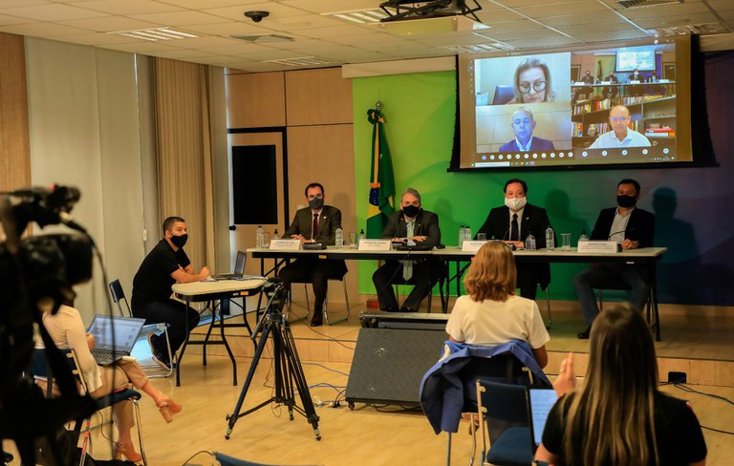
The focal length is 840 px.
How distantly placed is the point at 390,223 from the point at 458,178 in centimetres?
146

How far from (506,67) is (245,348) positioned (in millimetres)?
3909

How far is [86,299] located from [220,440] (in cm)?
332

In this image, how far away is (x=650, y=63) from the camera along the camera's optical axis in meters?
8.05

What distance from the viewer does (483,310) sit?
418 cm

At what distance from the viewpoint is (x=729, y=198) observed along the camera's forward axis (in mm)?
7949

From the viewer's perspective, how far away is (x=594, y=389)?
2303 millimetres

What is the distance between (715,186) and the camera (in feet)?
26.2

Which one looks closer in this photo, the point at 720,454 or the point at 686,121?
the point at 720,454

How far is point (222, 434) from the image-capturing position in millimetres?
5316

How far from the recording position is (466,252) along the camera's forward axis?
278 inches

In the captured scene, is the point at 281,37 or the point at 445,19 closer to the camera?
the point at 445,19

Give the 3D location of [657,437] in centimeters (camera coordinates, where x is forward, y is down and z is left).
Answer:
(229, 56, -79)

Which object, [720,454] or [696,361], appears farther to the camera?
[696,361]

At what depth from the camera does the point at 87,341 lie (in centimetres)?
475

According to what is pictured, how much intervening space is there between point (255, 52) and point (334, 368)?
3.36 metres

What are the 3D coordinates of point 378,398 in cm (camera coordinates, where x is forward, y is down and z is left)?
(569, 113, -8)

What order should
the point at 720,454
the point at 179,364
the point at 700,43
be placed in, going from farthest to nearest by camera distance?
the point at 700,43
the point at 179,364
the point at 720,454

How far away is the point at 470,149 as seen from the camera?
8.92 metres

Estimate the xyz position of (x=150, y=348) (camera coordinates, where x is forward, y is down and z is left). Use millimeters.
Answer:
(7402, 1017, 1912)

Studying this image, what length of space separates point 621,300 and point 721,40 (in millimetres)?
2658

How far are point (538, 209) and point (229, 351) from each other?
9.94ft

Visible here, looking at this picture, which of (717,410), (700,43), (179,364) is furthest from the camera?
(700,43)
